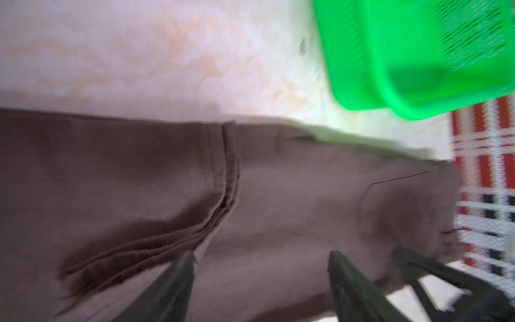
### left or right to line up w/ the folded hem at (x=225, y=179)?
left

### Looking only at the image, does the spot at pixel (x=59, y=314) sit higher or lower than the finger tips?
lower

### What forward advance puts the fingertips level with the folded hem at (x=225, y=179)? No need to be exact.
4 in

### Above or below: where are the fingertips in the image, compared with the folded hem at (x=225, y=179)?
below

